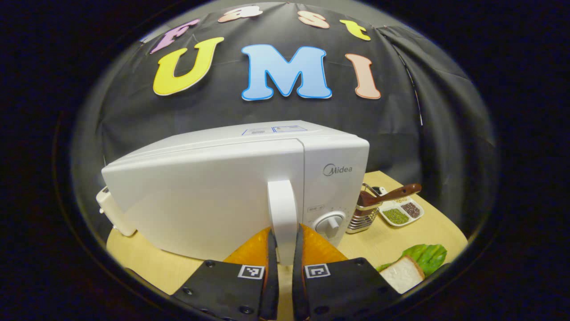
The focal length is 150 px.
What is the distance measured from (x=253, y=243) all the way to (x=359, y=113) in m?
0.657

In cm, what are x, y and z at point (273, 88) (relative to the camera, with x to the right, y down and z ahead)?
(-4.3, -32.2, 46.8)

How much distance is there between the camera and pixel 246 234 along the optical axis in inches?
6.03

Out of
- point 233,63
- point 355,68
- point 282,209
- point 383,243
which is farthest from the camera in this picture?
point 355,68

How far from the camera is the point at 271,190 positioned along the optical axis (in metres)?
0.119

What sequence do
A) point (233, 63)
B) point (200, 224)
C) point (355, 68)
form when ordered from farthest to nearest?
point (355, 68) → point (233, 63) → point (200, 224)

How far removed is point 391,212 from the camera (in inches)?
12.82

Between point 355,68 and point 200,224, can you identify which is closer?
point 200,224

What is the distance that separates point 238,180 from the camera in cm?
12.3

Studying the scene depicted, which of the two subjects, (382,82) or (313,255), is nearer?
(313,255)

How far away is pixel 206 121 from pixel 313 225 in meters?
0.507

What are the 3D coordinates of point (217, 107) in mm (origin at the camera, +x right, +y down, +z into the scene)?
(-250, -235, 443)

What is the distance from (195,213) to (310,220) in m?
0.138

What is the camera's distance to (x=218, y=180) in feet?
0.392

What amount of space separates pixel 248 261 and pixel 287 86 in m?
0.568

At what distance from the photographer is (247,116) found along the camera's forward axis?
482mm

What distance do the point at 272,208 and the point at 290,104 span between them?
0.486 meters

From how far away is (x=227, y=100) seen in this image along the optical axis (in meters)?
0.446

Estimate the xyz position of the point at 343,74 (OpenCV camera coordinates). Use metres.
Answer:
(0.258, -0.448, 0.472)

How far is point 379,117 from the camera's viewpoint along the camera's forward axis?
54.9 cm

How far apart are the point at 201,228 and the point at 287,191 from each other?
128 millimetres

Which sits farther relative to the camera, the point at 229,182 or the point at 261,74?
the point at 261,74

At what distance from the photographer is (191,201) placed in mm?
124
